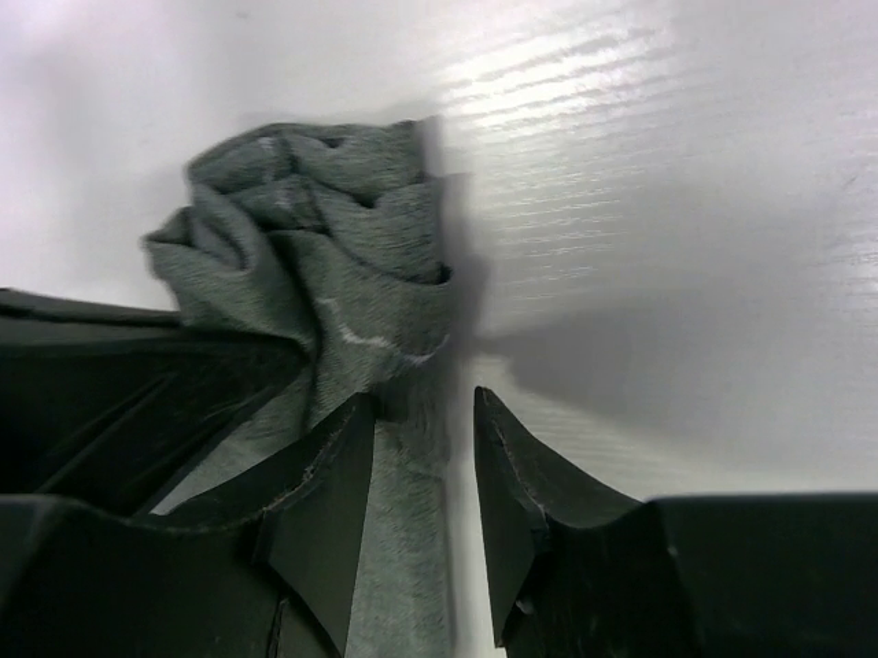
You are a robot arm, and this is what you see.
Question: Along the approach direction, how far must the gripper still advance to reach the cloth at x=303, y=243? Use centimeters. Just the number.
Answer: 3.4

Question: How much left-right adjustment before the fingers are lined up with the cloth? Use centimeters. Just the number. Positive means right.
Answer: -3.3

